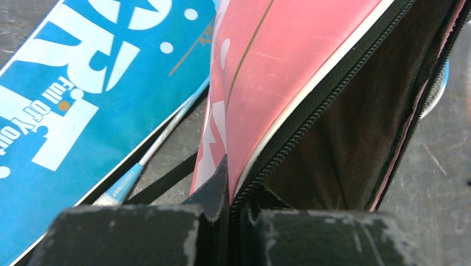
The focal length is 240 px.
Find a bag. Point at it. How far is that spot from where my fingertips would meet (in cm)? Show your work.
Where the fingertips would meet: at (236, 163), depth: about 14.9 cm
Bag: at (103, 73), depth: about 28.4 cm
Forward = object depth - fingertip depth = 28.4 - 14.9 = 13.5 cm
Right of the fingertips: about -16.0 cm
Down from the fingertips: about -9.1 cm
Distance = sqrt(forward^2 + right^2 + down^2) = sqrt(13.5^2 + (-16.0)^2 + (-9.1)^2) = 22.8 cm
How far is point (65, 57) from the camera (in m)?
0.277
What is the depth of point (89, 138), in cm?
26.8
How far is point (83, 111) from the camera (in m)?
0.271
